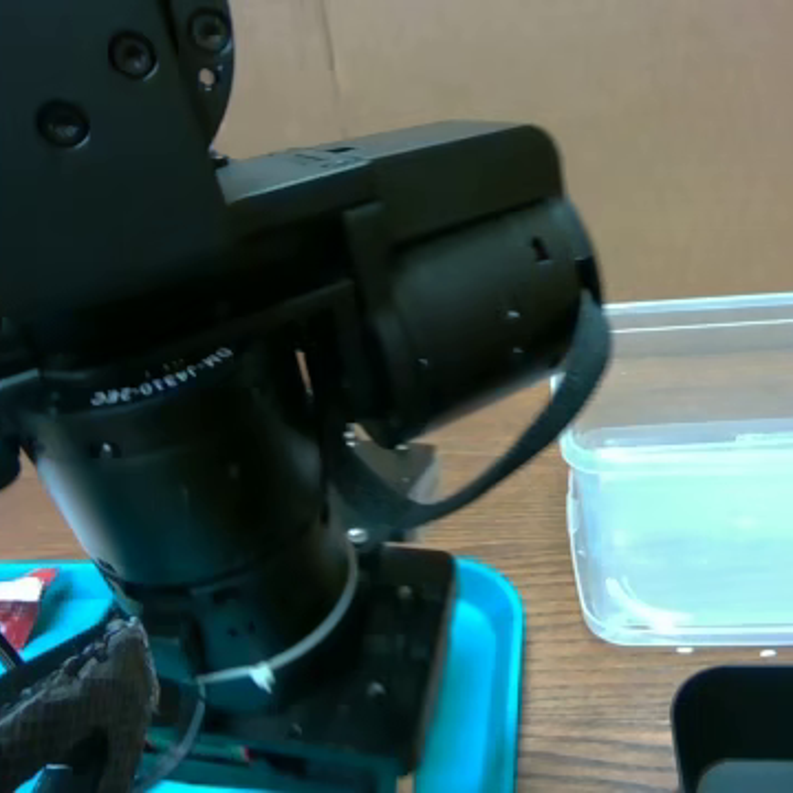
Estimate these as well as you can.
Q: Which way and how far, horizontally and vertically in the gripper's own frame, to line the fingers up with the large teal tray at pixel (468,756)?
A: Left 0.9 cm and down 18.0 cm.
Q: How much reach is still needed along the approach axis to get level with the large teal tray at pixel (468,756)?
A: 12.8 cm.
